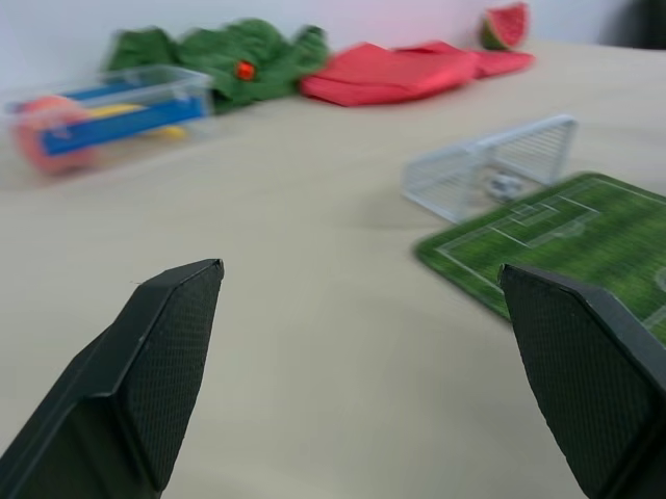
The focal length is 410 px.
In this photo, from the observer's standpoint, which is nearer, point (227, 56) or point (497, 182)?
point (497, 182)

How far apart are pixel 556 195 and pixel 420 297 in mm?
158

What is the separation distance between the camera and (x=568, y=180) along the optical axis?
321 millimetres

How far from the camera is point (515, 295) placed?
0.302ft

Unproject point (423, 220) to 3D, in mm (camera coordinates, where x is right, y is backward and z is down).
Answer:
(64, -288, -21)

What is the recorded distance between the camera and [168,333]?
0.07 m

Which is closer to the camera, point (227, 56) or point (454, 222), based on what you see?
point (454, 222)

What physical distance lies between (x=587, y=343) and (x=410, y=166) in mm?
255

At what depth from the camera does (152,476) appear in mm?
65

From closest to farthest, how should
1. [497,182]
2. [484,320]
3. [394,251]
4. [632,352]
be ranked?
[632,352]
[484,320]
[394,251]
[497,182]

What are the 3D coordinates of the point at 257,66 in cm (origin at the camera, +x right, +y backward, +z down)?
(-10.5, -58.2, -26.3)

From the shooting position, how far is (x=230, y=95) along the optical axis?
0.55 meters

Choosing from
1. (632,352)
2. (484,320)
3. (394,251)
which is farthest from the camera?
(394,251)

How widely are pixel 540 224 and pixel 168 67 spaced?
0.47 meters

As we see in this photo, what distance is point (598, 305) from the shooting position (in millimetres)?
69

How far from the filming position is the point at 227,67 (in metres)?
0.55

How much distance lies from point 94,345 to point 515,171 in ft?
1.15

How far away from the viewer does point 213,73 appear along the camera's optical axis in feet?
1.74

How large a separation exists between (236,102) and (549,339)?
55.8 centimetres

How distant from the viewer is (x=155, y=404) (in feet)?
0.21

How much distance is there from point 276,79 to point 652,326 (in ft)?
1.78

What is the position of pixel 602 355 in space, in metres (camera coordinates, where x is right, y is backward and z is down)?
(0.042, -0.063, 0.016)

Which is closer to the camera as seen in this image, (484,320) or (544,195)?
(484,320)
